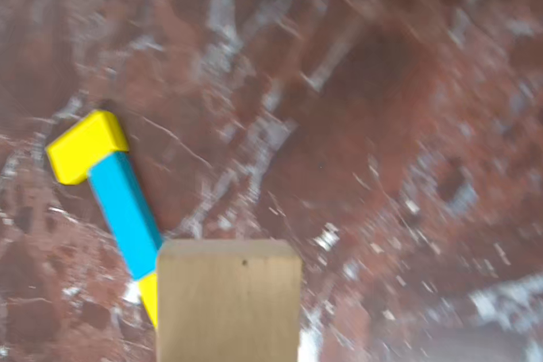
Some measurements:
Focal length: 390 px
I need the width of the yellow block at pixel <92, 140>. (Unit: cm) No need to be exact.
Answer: approximately 3 centimeters
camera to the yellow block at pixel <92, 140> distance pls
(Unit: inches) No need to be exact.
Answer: approximately 12 inches
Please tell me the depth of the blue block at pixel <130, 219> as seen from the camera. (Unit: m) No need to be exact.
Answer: approximately 0.29 meters
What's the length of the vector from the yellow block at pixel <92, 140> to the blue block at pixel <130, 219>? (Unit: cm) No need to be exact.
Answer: approximately 7 centimeters
